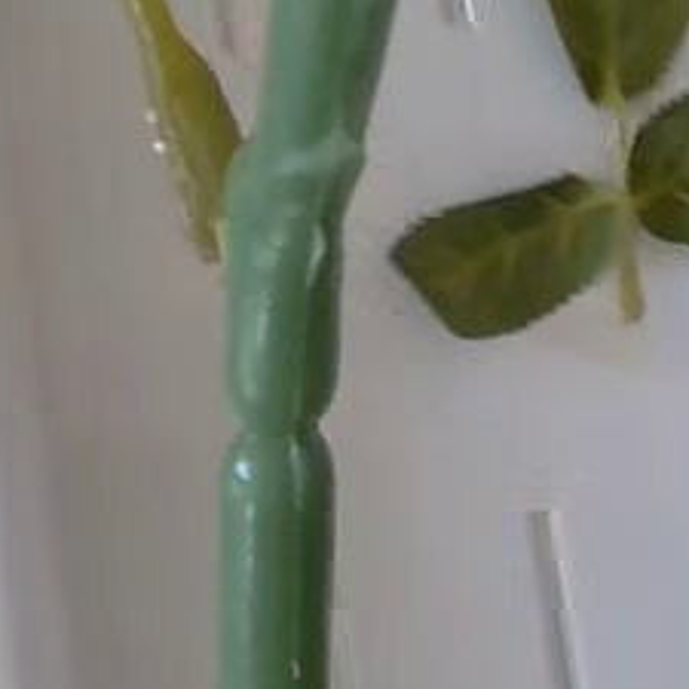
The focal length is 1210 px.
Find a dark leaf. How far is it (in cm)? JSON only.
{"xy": [509, 261], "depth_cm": 23.9}
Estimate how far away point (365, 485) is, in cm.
23.7
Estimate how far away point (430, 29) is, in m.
0.242
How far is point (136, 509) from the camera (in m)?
0.233
